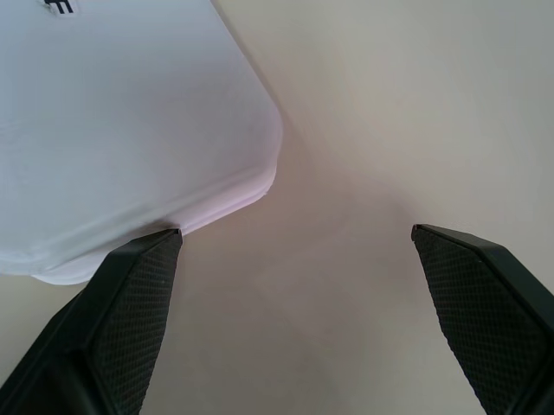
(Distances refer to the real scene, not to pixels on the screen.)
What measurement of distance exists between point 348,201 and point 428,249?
33 mm

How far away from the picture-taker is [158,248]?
0.250 feet

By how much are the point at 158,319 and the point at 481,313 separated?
70mm

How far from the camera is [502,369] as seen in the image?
0.06 m

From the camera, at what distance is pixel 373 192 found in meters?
0.12

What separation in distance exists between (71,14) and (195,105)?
0.05 m

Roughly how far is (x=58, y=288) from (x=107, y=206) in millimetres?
33

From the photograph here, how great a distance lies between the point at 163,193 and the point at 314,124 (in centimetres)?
6.5

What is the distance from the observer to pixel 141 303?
0.07m

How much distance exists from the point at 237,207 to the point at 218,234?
0.01m

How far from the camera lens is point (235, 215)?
0.11 m

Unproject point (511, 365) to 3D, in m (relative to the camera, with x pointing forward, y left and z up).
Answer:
(0.061, -0.043, -0.029)

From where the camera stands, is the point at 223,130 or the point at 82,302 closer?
the point at 82,302

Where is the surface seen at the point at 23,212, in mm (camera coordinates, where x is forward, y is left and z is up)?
(79, 58, -1)

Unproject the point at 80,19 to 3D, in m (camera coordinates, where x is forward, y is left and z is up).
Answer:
(0.100, 0.057, 0.056)

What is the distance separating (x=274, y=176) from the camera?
11.3 cm

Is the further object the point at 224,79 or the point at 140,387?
the point at 224,79

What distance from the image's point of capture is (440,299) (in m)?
0.09

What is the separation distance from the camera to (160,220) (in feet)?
0.28

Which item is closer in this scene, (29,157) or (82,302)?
(82,302)

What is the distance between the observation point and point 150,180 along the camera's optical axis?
8.6 cm
